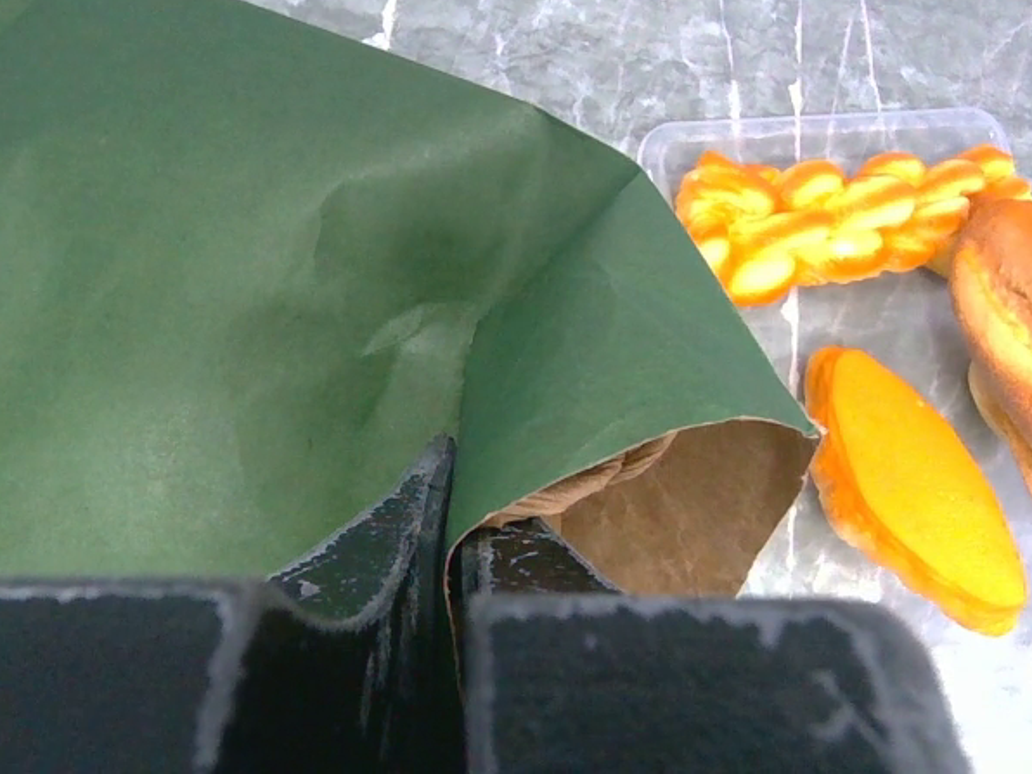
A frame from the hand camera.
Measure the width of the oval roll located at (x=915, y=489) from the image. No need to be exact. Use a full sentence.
The estimated width of the oval roll located at (x=915, y=489) is 7cm.
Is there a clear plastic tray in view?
Yes, there is a clear plastic tray.
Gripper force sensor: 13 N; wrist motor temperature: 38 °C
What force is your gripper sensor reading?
13 N
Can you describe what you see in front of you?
My gripper is holding the edge of a green paper bag with a brown inside, over a grey marbled surface. To the right are a braided bread by a clear plastic tray, an orange-yellow oval piece and part of a browner bread-like item.
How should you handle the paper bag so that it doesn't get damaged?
Grip its edge gently and avoid tearing it.
